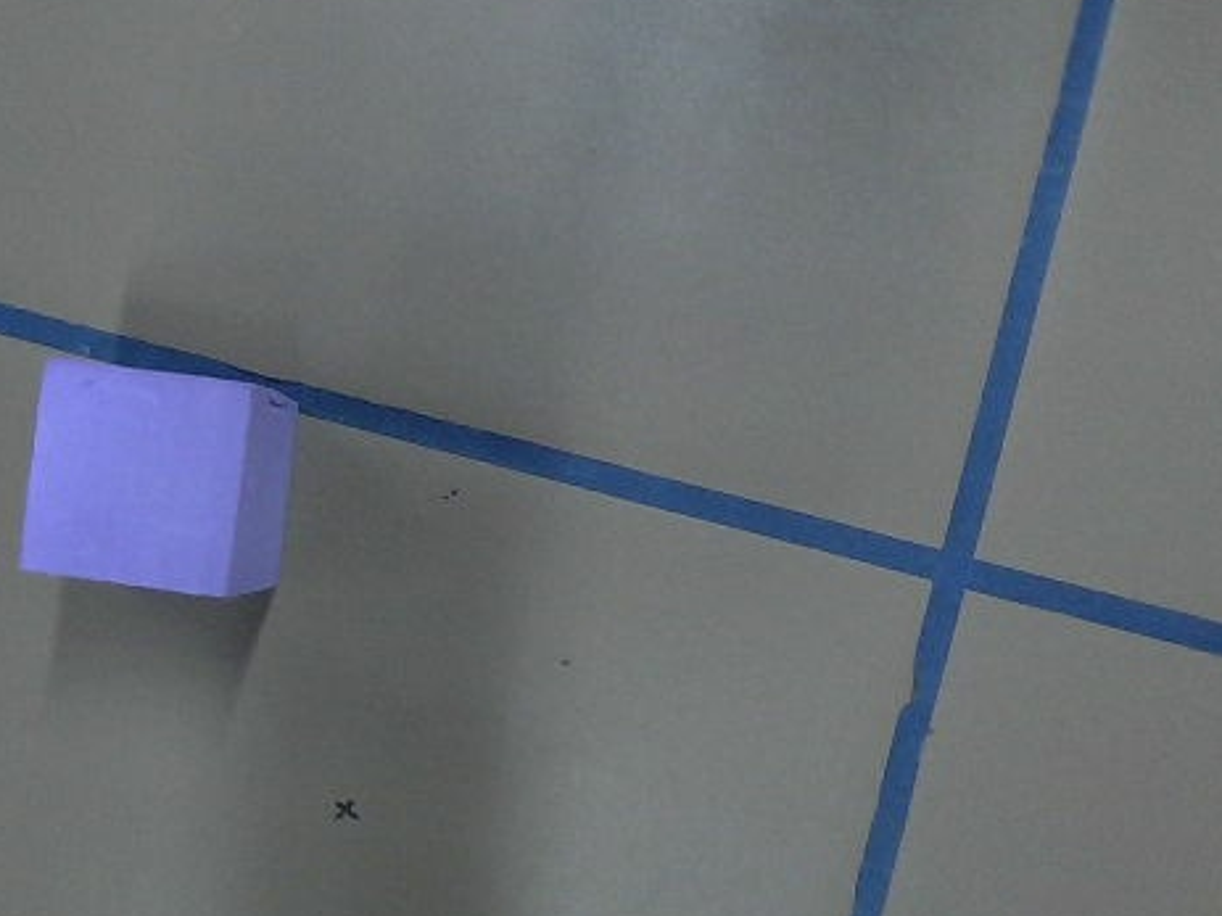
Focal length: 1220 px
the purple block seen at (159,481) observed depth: 33.9 cm
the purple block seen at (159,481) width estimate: 7.7 cm
